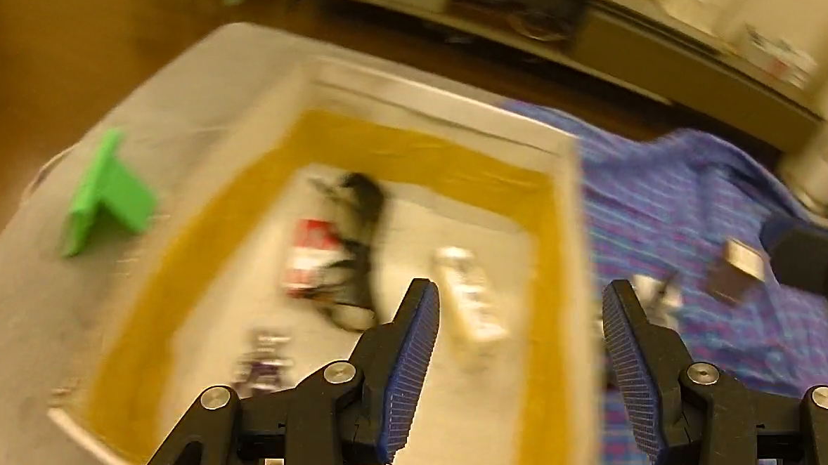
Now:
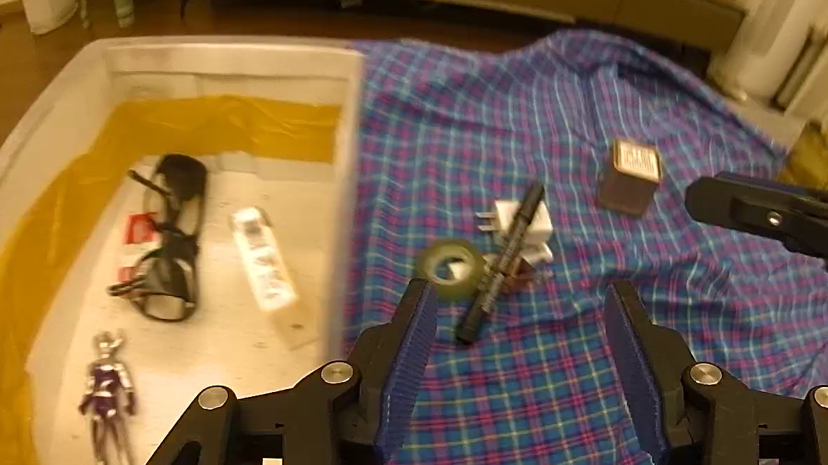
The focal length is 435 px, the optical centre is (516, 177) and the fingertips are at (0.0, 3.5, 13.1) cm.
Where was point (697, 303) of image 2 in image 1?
[776, 381]
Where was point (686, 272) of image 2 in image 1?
[768, 355]
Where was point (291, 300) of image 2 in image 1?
[503, 335]
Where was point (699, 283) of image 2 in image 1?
[778, 366]
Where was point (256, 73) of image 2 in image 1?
[470, 126]
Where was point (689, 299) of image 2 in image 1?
[770, 377]
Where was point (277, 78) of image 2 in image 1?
[488, 135]
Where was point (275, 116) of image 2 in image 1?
[473, 166]
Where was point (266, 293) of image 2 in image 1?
[476, 324]
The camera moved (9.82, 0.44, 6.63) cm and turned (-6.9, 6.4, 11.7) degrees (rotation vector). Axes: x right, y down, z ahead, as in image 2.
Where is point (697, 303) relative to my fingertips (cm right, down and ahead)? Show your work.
In image 1: (776, 381)
Lens distortion: too large to triangulate
Depth ≈ 31.5 cm
Right of the camera ≈ 14.4 cm
Down from the camera ≈ 10.0 cm
Offset = (right, down, depth) - fingertips = (14.4, 10.0, 31.5) - (0.0, 3.5, 13.1) = (14.4, 6.5, 18.4) cm
If I closed now, would that point be between the fingertips? no
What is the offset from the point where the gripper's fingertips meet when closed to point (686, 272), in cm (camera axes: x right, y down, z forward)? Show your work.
In image 1: (768, 355)
Lens distortion: too large to triangulate
Depth ≈ 32.6 cm
Right of the camera ≈ 13.7 cm
Down from the camera ≈ 7.6 cm
Offset = (right, down, depth) - fingertips = (13.7, 7.6, 32.6) - (0.0, 3.5, 13.1) = (13.7, 4.1, 19.5) cm
If I closed now, would that point be between the fingertips? no
